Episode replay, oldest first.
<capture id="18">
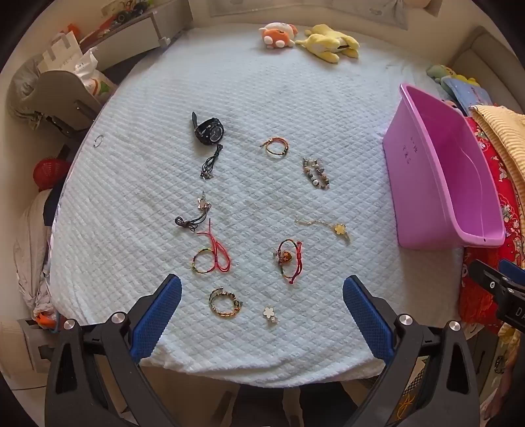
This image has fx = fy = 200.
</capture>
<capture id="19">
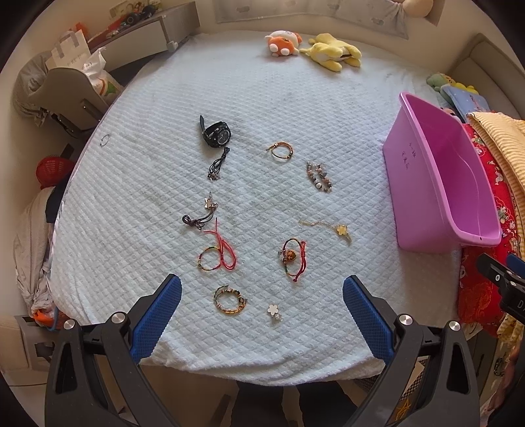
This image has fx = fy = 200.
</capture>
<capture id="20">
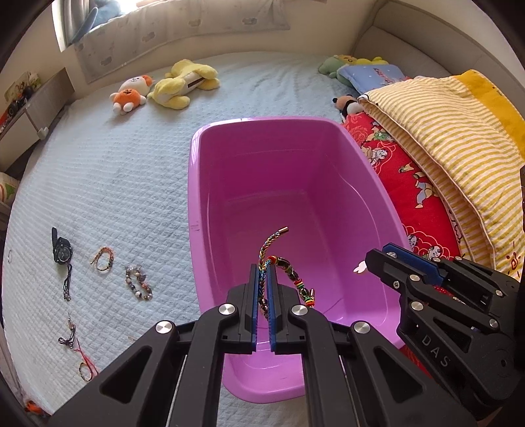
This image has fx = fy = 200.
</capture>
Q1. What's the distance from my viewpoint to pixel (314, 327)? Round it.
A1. roughly 3 inches

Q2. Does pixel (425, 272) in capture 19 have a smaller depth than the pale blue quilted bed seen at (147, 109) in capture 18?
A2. yep

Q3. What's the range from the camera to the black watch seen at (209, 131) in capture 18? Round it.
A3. roughly 16 inches

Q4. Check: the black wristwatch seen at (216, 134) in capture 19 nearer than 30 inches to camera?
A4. yep

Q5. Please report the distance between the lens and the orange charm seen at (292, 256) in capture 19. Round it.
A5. roughly 14 inches

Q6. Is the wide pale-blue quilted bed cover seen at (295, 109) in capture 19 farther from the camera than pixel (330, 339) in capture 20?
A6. yep

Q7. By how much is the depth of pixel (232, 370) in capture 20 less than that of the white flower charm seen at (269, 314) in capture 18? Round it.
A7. 7 inches

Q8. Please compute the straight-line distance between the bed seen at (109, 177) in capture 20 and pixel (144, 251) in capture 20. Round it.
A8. roughly 10 inches

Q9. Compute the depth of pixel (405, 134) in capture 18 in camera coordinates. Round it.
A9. roughly 12 inches

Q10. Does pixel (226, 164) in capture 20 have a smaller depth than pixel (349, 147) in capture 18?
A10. yep

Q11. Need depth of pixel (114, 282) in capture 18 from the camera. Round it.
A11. roughly 14 inches

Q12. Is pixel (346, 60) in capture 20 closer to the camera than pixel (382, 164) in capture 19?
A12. nope

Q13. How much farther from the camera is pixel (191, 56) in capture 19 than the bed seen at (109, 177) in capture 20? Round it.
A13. 9 inches

